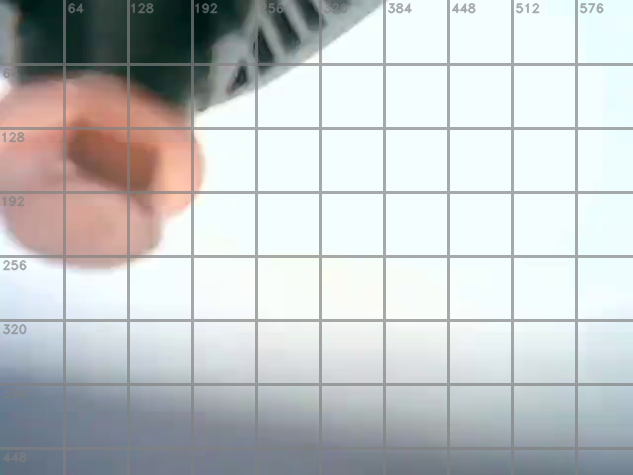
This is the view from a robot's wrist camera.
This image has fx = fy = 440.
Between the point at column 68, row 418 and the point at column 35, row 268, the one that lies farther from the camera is the point at column 35, row 268.
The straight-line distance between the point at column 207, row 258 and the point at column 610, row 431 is 21 cm.
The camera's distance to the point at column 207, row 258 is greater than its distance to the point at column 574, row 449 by 5 cm.
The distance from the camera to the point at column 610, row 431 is 19 cm.
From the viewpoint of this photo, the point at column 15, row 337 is 22 cm away.
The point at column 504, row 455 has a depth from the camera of 19 cm.
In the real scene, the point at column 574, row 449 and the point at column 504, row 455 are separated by 3 cm, point to point.
